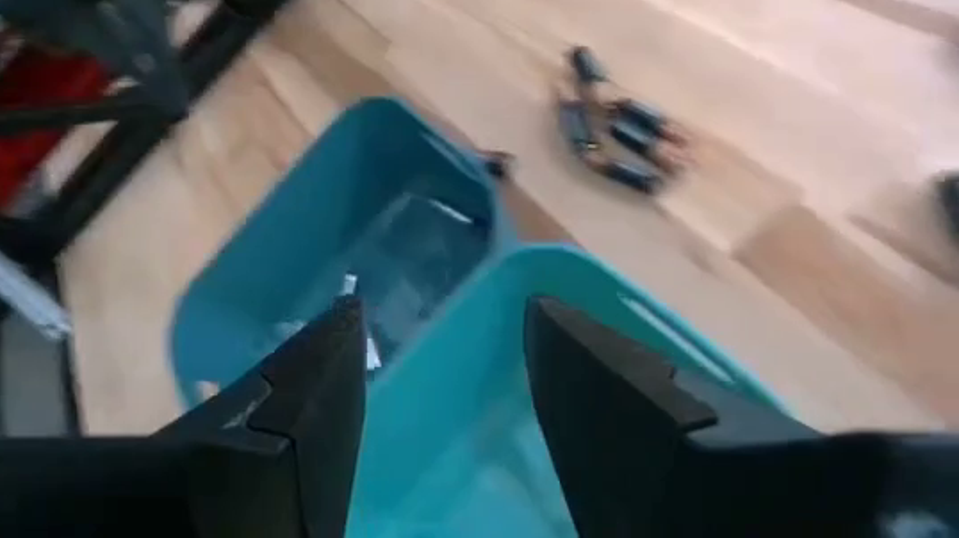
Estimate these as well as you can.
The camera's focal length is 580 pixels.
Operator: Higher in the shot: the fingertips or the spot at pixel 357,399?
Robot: the fingertips
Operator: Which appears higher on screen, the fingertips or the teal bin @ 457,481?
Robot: the fingertips
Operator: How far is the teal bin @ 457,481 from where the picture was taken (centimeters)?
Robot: 30.0 centimeters
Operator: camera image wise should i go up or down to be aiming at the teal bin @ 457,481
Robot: down
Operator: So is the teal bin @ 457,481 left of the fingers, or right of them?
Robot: right
